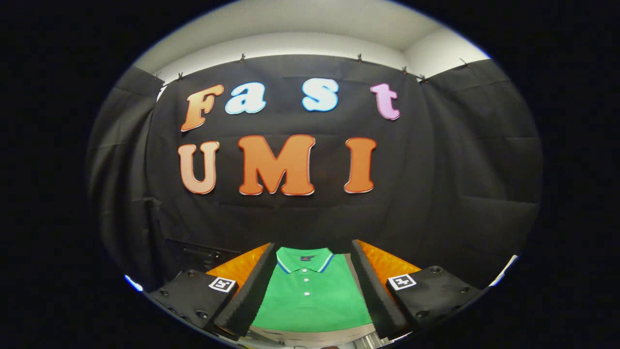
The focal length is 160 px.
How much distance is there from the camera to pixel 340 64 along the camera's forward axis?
0.866 metres

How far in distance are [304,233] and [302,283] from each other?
57.4 cm

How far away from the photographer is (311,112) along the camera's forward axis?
2.881ft

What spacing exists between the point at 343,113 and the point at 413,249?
4.511ft

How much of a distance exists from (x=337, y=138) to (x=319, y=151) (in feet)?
0.486

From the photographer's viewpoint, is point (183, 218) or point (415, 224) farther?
point (415, 224)

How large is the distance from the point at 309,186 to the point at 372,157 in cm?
44.9

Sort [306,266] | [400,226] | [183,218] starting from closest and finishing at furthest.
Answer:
[306,266], [183,218], [400,226]

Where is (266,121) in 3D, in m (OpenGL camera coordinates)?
(-0.287, 0.404, -0.853)

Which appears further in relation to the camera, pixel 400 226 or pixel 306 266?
pixel 400 226

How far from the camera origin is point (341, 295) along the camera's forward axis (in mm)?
290

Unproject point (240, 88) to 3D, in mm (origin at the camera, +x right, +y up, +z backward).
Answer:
(-507, 722, -826)

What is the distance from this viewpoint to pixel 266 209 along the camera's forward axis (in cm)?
87.6

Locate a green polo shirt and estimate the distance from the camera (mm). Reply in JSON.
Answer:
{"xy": [310, 298], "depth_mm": 283}

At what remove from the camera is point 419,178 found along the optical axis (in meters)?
1.003

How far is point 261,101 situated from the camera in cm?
84.9

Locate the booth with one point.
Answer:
[460,194]

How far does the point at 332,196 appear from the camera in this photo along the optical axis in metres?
0.930

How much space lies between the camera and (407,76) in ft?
3.039
